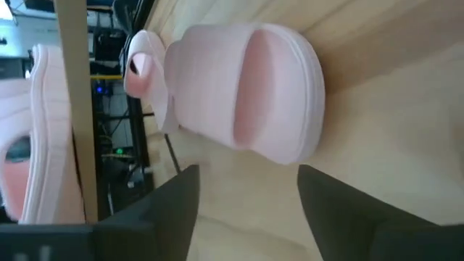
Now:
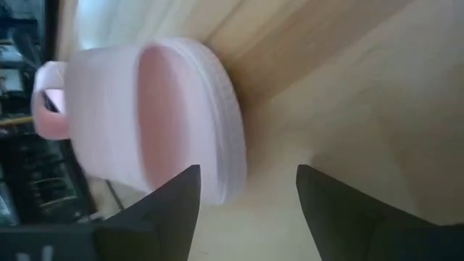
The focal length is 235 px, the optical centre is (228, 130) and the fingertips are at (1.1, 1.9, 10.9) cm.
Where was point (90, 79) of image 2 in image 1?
[202, 46]
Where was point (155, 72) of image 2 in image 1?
[257, 50]
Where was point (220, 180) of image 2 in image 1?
[299, 143]
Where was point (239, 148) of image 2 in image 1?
[318, 122]
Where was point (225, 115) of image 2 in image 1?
[314, 93]
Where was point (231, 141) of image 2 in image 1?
[314, 114]
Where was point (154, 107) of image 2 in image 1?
[250, 77]
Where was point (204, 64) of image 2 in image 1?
[303, 49]
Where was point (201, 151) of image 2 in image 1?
[283, 118]
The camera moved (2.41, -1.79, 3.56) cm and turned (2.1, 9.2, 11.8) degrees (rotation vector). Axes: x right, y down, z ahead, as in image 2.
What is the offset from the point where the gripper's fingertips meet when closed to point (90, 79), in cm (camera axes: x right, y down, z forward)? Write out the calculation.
Match in image 1: (202, 46)
Lens distortion: small
Without the rotation = (202, 46) rotated by (-2.1, -9.2, -11.8) degrees = (147, 64)
Parallax in x = 147 − 90 = 57 px
Pixels from centre = 147 − 228 = -81 px
Depth = (focal length × move right − pixels from centre × move ahead) / parallax = (235 × 2.41 − (-81) × 3.56) / 57 = (566.35 − (-288.36)) / 57 = 854.71 / 57 = 15.0 cm
Right of the camera = (x − centre x) × depth / focal length = (90 − 228) × 15.0 / 235 = -8.8 cm
Down from the camera = (y − centre y) × depth / focal length = (79 − 130) × 15.0 / 235 = -3.3 cm
Offset = (right, down, depth) − fingertips = (-8.8, -3.3, 15.0) − (1.1, 1.9, 10.9) = (-9.9, -5.2, 4.1) cm
Between the fingers? no
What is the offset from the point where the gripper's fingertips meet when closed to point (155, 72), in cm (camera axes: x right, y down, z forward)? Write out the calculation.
Match in image 1: (257, 50)
Lens distortion: small
Without the rotation = (257, 50) rotated by (-2.1, -9.2, -11.8) degrees = (203, 59)
Parallax in x = 203 − 155 = 48 px
Pixels from centre = 203 − 228 = -25 px
Depth = (focal length × move right − pixels from centre × move ahead) / parallax = (235 × 2.41 − (-25) × 3.56) / 48 = (566.35 − (-89)) / 48 = 655.35 / 48 = 13.7 cm
Right of the camera = (x − centre x) × depth / focal length = (155 − 228) × 13.7 / 235 = -4.3 cm
Down from the camera = (y − centre y) × depth / focal length = (72 − 130) × 13.7 / 235 = -3.4 cm
Offset = (right, down, depth) − fingertips = (-4.3, -3.4, 13.7) − (1.1, 1.9, 10.9) = (-5.4, -5.3, 2.8) cm
Between the fingers? no
